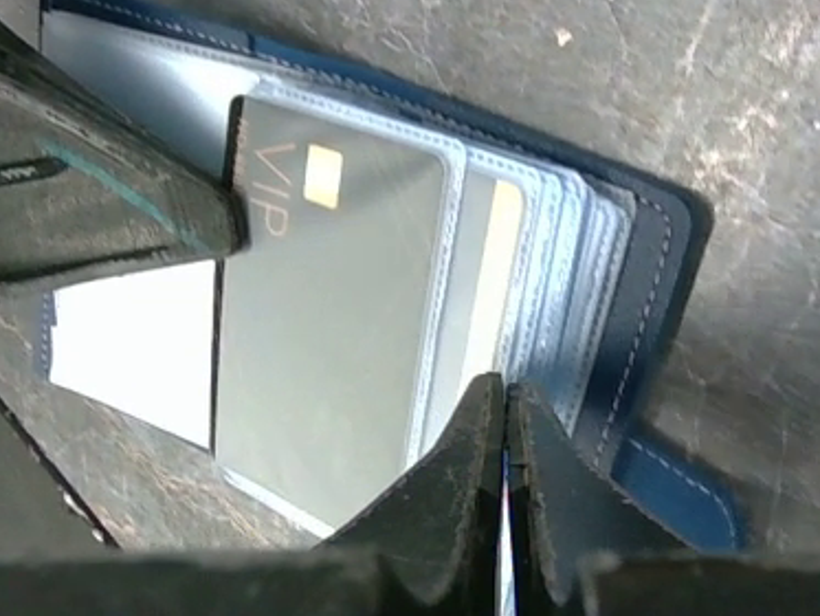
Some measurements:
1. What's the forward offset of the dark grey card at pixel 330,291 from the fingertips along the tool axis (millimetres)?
30 mm.
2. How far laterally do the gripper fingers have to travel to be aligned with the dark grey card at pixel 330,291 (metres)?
Left by 0.035 m.
